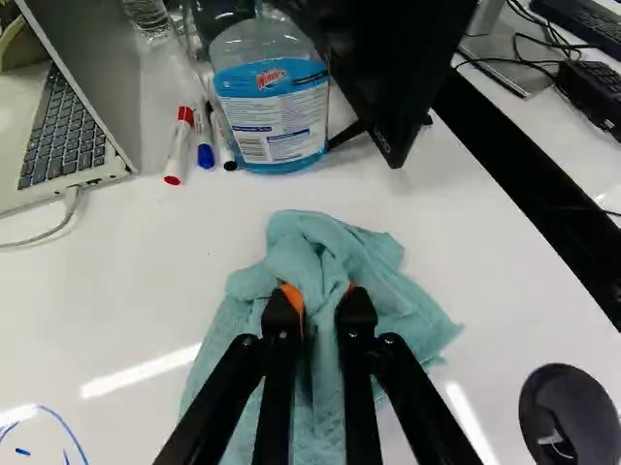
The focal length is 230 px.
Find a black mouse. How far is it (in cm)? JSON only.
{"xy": [569, 416], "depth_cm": 17.7}
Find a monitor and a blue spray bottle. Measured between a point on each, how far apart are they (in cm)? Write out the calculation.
Monitor: pixel (389, 69), depth ~ 18.3 cm
Blue spray bottle: pixel (272, 107), depth ~ 19.8 cm
Difference in the image plane ~ 9.9 cm
Depth difference = 19.8 - 18.3 = 1.5 cm
Distance = sqrt(difference in the image plane**2 + depth difference**2) = sqrt(9.9**2 + 1.5**2) = 10.0 cm
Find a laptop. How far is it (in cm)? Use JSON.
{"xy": [68, 125], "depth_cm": 29.5}
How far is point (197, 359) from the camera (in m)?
0.185
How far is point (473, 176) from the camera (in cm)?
27.9
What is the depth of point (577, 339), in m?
0.204
